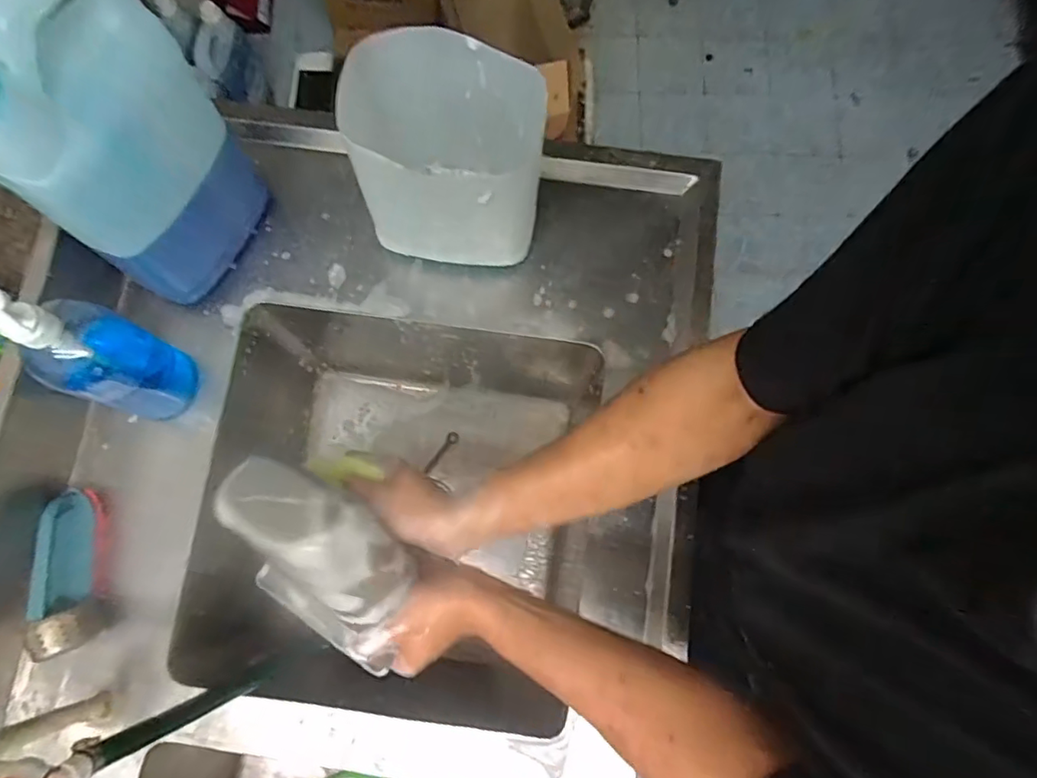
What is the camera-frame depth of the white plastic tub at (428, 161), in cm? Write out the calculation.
Opposite edges: (440, 27), (442, 264)
Real size parallel to the image plane ~ 25.9 cm
Size in the image = sqrt((442 - 440)**2 + (264 - 27)**2) = 237 px
Focal length ~ 550 px
Depth = focal length * real size / size in the image = 550 * 25.9 / 237 = 60.1 cm
